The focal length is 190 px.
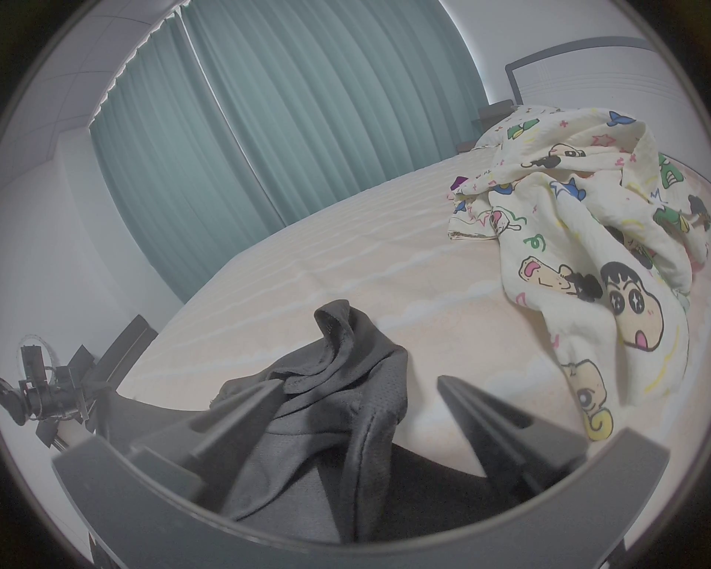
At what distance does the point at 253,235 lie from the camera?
4.749ft

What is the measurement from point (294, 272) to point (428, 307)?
0.877 feet

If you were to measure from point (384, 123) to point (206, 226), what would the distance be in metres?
1.639

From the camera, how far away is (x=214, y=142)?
1011 mm

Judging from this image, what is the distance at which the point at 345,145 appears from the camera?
108.1 cm

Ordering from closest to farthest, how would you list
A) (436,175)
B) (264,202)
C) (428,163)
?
(436,175) < (428,163) < (264,202)

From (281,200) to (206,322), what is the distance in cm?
116.1

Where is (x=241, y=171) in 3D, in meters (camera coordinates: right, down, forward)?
(-0.839, -0.829, 1.164)

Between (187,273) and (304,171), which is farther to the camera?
(187,273)

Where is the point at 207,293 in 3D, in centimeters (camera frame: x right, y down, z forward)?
(-56.0, 3.3, 62.2)

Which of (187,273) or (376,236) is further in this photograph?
(187,273)

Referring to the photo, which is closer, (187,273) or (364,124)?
(364,124)

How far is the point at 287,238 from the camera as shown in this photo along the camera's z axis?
706mm

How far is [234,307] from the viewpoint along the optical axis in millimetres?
348

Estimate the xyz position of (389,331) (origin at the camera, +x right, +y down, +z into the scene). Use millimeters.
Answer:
(27, 37, 147)

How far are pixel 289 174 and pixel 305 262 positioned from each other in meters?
1.136

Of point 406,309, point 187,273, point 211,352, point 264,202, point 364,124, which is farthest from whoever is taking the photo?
point 187,273

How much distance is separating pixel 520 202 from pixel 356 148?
126.6cm

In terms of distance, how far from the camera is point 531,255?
11.1 cm

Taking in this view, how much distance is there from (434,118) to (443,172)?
87.2 cm

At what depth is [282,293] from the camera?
0.294m

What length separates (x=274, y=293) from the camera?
30.9 cm

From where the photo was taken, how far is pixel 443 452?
0.227ft
